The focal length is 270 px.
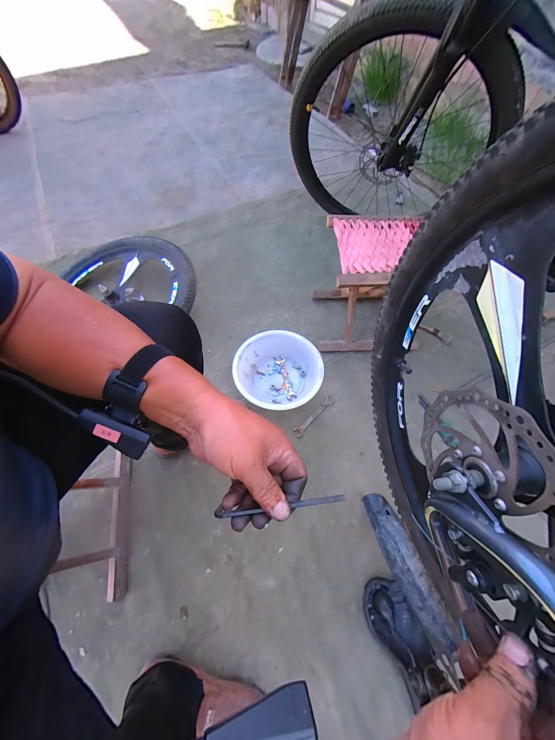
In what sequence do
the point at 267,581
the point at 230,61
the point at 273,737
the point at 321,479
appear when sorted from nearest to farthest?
the point at 273,737 → the point at 267,581 → the point at 321,479 → the point at 230,61

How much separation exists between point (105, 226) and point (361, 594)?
1.533 m

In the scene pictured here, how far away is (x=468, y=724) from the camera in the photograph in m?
0.154

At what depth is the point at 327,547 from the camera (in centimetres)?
62.0

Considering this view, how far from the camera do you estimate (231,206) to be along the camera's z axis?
124.6 cm

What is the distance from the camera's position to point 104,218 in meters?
1.186

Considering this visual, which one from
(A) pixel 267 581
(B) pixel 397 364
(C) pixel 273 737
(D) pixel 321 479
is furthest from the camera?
(D) pixel 321 479

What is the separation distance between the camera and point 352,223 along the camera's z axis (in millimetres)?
674

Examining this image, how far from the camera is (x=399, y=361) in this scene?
16.39 inches

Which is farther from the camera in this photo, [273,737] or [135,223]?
[135,223]

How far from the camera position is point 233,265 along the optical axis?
1027mm

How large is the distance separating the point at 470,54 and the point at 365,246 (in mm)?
358

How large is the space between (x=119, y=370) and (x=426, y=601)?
1.932 feet

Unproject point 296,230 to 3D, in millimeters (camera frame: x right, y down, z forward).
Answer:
(76, -570, 1098)

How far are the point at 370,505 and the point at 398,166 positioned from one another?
902 mm

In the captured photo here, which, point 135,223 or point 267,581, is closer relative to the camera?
point 267,581

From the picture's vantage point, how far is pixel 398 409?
17.36 inches

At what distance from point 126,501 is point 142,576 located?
0.541ft

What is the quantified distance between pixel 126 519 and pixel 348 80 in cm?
191.4

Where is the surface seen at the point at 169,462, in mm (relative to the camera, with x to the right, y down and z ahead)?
(-286, 247, 713)

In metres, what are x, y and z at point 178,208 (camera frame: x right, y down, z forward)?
(-0.441, -0.723, 1.199)

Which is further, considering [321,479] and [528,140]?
[321,479]

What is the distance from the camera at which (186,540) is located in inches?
24.29
